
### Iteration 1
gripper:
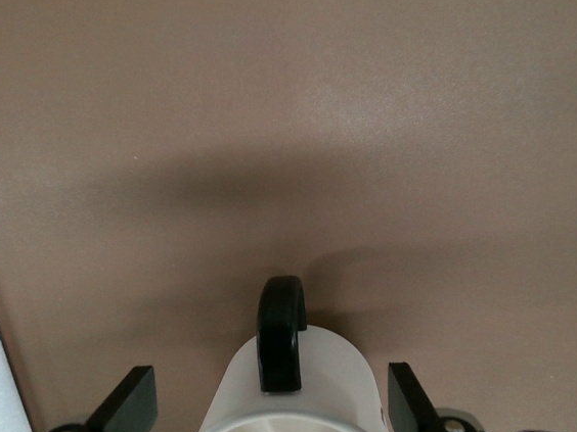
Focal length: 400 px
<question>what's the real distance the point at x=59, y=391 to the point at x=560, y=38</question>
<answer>33.3 cm</answer>

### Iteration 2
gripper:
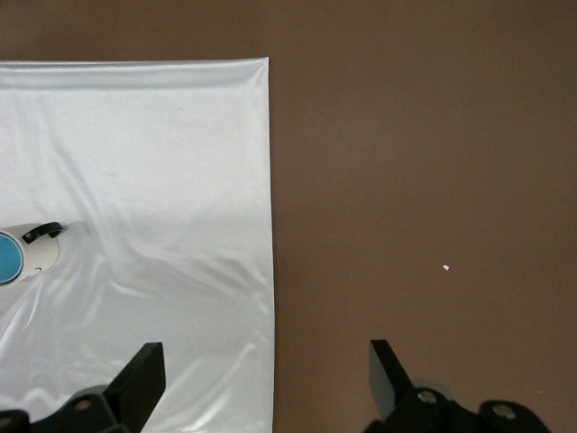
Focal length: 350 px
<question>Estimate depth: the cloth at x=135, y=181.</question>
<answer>59.4 cm</answer>
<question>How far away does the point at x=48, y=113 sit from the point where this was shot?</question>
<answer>57.9 cm</answer>
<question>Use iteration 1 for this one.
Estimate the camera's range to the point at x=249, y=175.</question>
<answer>20.8 cm</answer>
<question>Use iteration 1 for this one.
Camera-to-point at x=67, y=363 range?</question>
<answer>23.5 cm</answer>
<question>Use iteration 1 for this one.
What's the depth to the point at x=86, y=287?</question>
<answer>22.6 cm</answer>
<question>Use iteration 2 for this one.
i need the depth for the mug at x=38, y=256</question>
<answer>55.7 cm</answer>
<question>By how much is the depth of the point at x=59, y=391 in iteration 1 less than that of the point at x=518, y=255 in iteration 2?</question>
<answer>36.0 cm</answer>
